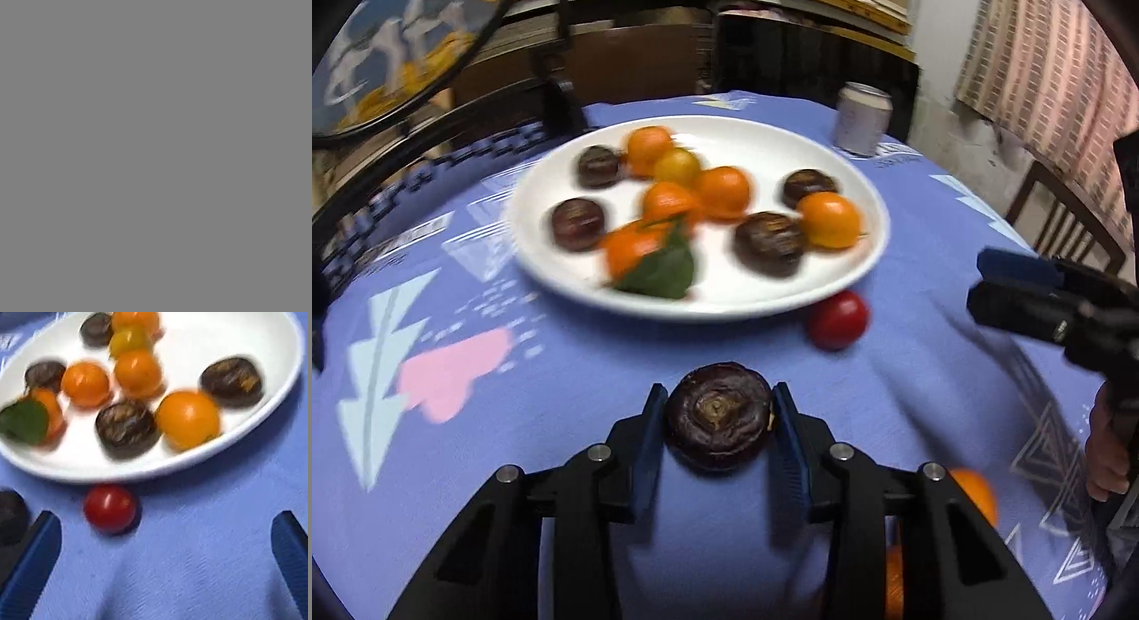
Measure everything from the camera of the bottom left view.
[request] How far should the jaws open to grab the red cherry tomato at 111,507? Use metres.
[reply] around 0.030 metres
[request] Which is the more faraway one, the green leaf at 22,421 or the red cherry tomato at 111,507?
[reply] the green leaf
